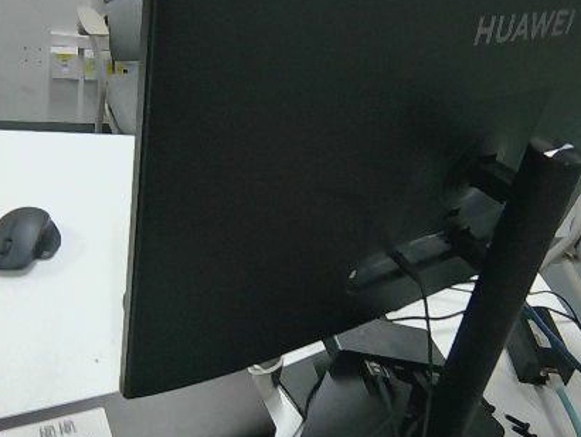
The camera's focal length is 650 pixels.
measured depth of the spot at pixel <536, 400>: 0.703 m.
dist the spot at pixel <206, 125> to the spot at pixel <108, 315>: 0.432 m.
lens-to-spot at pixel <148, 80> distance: 0.314 m.
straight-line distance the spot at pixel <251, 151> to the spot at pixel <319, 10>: 0.085 m.
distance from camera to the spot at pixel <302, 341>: 0.530 m.
